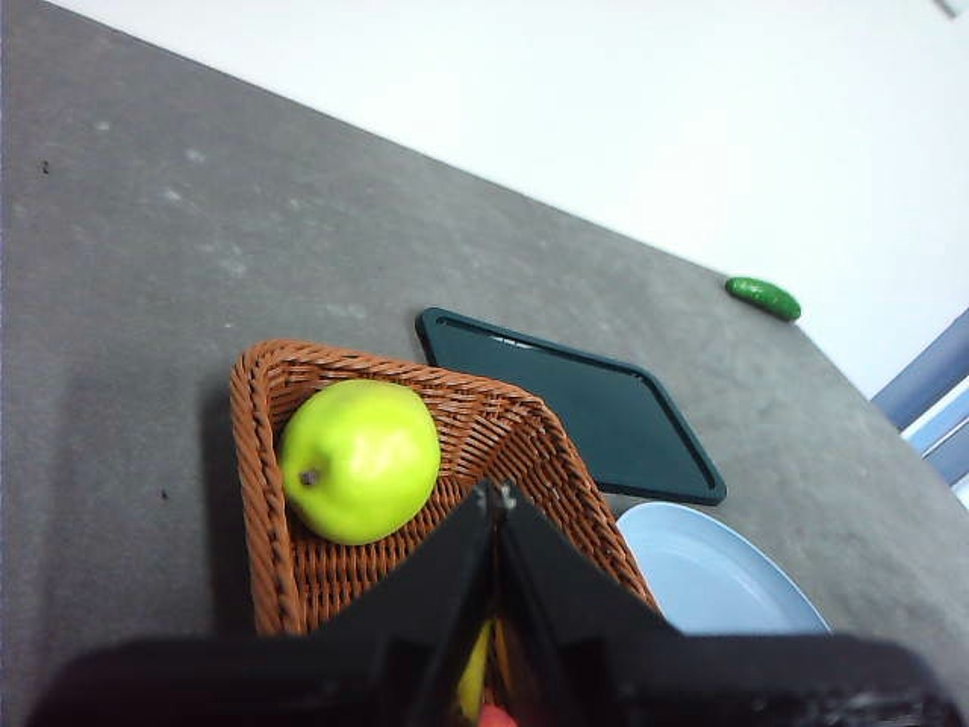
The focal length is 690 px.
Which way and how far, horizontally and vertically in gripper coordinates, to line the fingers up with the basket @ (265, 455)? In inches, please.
left by 3.6 in, down by 2.3 in
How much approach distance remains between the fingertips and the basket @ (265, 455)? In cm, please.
13.0 cm
